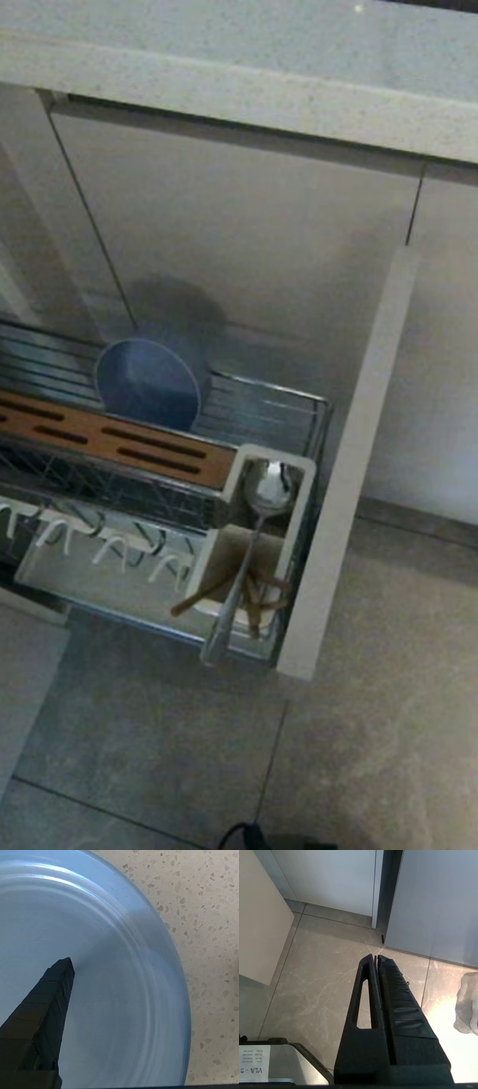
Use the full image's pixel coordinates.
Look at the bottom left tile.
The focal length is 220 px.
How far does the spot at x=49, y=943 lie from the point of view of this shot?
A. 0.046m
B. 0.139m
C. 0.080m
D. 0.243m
B. 0.139m

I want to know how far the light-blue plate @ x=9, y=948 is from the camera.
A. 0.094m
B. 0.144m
B. 0.144m

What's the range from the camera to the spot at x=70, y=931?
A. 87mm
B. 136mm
B. 136mm

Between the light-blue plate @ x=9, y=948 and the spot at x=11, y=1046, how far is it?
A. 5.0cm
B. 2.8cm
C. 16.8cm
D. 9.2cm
D. 9.2cm

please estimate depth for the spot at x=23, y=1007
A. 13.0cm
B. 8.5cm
B. 8.5cm

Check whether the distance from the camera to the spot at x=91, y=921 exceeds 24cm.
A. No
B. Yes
A. No

